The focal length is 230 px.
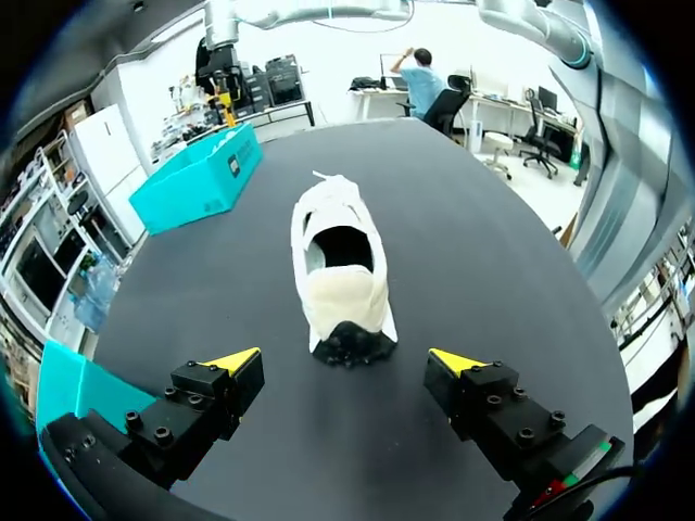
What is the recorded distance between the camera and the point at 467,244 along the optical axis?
315 mm

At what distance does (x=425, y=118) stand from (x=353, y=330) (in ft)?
7.210

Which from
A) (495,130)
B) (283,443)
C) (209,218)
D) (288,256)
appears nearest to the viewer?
(283,443)

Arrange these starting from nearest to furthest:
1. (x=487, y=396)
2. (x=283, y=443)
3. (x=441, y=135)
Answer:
1. (x=487, y=396)
2. (x=283, y=443)
3. (x=441, y=135)

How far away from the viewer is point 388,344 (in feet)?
0.712

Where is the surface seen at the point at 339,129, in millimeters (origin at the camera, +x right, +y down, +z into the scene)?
(-26, -543, 799)

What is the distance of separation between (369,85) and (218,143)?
239.0 centimetres

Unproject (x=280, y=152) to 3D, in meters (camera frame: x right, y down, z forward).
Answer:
(-0.224, -0.391, 0.699)

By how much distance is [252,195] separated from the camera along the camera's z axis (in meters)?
0.503

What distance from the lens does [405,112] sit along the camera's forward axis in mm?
1816

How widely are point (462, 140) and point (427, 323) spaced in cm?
330.8

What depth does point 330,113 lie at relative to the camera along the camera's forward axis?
258.9 centimetres

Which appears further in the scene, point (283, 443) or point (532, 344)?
point (532, 344)

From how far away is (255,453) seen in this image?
6.31 inches

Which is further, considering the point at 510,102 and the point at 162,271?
the point at 510,102

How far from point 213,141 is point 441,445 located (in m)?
0.964

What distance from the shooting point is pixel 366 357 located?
8.39 inches

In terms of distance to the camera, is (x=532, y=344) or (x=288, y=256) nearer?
(x=532, y=344)

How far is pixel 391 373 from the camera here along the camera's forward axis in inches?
8.29

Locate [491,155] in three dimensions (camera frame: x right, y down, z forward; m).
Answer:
(1.942, -1.475, 2.352)

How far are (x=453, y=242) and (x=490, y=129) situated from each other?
3855 millimetres

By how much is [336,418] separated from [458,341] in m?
0.152

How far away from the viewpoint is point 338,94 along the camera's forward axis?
7.821 ft
